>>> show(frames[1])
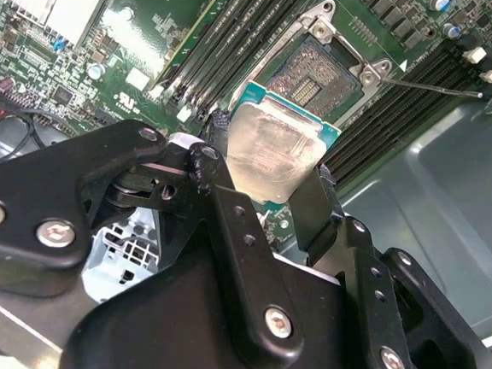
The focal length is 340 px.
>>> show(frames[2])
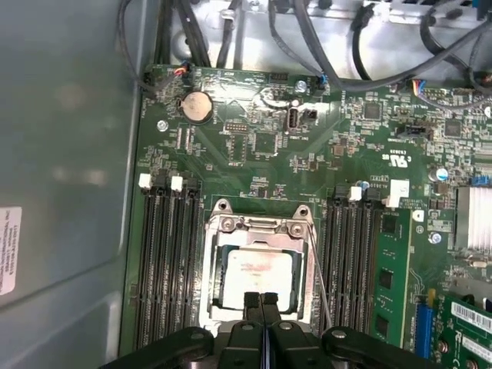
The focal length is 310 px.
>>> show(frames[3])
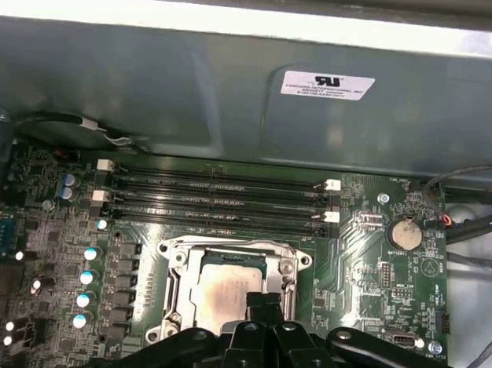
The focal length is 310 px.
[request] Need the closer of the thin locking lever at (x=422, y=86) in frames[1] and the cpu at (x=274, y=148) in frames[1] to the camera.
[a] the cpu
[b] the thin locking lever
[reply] a
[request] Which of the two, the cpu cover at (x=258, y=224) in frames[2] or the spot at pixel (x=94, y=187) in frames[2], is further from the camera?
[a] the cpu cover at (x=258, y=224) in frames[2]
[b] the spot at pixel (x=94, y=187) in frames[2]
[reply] a
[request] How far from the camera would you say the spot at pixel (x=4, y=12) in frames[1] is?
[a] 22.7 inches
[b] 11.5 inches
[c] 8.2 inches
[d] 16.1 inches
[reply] c
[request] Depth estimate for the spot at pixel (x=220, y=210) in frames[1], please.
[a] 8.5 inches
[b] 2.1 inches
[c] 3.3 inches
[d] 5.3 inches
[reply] c
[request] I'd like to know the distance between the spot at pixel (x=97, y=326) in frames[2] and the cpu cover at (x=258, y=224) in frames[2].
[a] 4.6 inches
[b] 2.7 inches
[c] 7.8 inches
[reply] a
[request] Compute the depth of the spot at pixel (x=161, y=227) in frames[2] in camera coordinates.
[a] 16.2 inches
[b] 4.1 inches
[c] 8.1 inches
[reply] c
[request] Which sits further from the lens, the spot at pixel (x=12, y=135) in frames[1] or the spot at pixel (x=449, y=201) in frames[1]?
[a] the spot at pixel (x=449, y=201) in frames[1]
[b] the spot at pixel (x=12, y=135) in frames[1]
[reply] b
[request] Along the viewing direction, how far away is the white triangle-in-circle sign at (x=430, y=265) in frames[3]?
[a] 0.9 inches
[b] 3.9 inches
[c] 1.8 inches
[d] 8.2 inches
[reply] d
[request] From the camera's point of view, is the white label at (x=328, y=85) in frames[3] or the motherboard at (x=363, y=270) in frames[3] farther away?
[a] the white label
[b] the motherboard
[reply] b
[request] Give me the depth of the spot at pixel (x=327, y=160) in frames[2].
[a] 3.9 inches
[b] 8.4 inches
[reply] b
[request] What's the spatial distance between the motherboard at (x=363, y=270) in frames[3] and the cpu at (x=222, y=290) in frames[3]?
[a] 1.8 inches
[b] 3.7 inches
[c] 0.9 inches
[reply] b
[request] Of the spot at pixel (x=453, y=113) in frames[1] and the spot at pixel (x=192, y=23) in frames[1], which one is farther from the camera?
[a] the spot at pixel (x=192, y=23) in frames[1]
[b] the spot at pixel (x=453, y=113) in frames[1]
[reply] b
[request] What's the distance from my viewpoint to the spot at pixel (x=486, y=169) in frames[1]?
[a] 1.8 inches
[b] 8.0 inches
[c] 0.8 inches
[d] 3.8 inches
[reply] b
